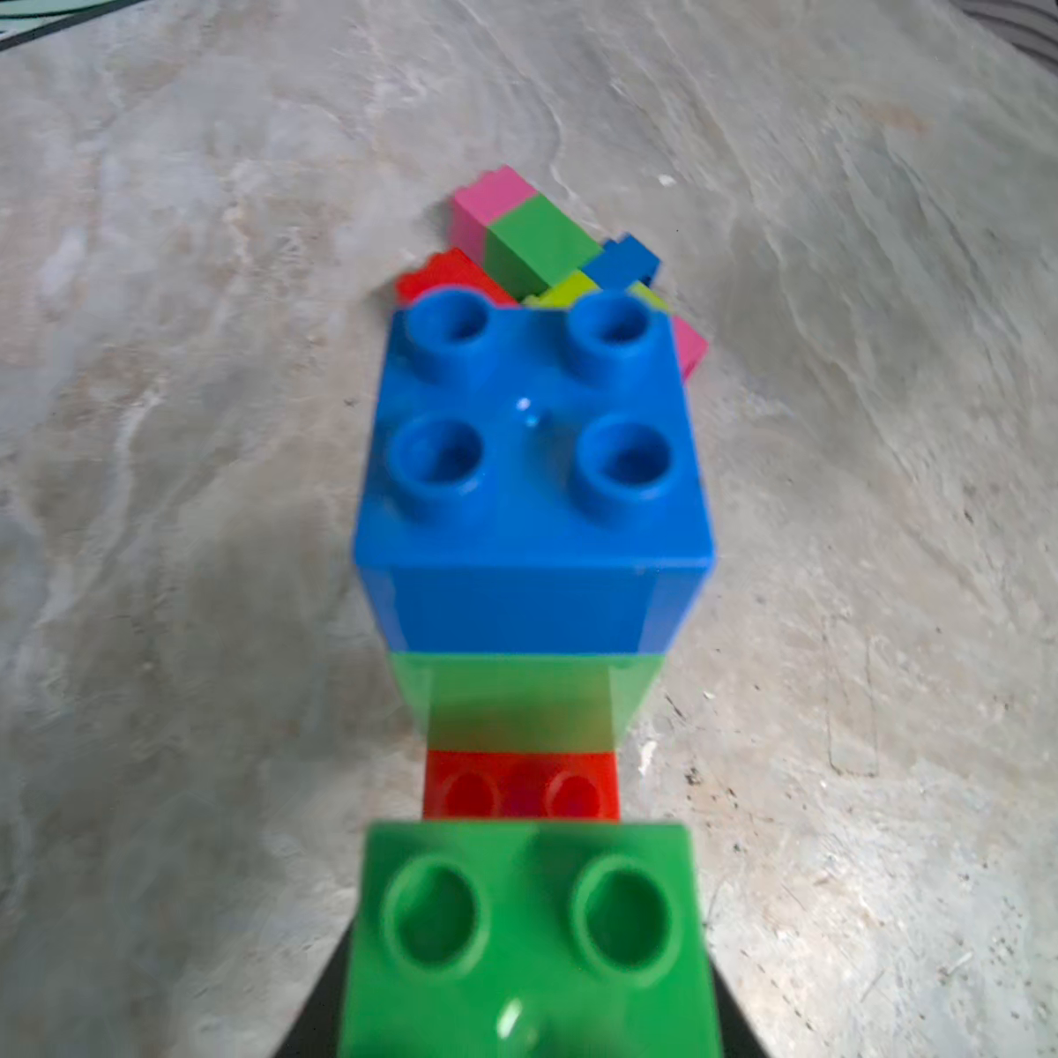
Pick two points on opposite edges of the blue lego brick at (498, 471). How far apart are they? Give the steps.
Actual span ≈ 3.3 cm
Edges: (367, 470), (699, 474)
Span in the image = √((699 - 367)² + (474 - 470)²) = 332 px
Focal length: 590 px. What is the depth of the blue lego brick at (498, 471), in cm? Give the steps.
Distance from the camera = focal length × actual span / span in the image = 590 × 3.3 / 332 = 5.9 cm
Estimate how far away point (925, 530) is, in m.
0.255
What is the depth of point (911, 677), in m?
0.229
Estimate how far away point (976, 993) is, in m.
0.191
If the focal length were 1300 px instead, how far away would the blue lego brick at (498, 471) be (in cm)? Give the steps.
Distance from the camera = focal length × actual span / span in the image = 1300 × 3.3 / 332 = 12.9 cm
